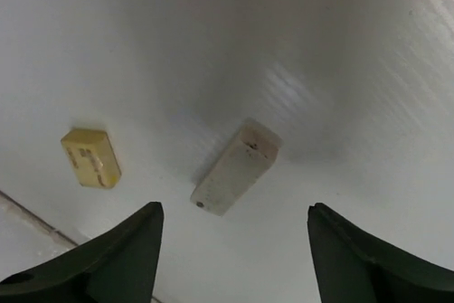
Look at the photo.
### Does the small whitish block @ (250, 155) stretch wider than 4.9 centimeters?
No.

